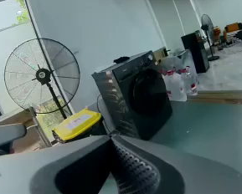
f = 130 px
<question>How far does the camera sit from the surface at x=128, y=8? Answer in a sentence.</question>
<answer>The range from the camera to the surface at x=128, y=8 is 208 centimetres.</answer>
<question>Tell me how far it is between the washing machine seen at x=133, y=95 and the surface at x=128, y=8. Answer in a sentence.</question>
<answer>In the real scene, the washing machine seen at x=133, y=95 and the surface at x=128, y=8 are separated by 191 centimetres, point to point.</answer>
<question>Give me the range from the camera to the washing machine seen at x=133, y=95. Answer in a sentence.</question>
<answer>The range from the camera to the washing machine seen at x=133, y=95 is 118 centimetres.</answer>
<question>Is the surface at x=215, y=69 nearer to the camera than the surface at x=176, y=138, or the other way round? Answer in a sentence.</question>
<answer>Comparing the surface at x=176, y=138 with the surface at x=215, y=69, the nearer to the camera is the surface at x=176, y=138.</answer>
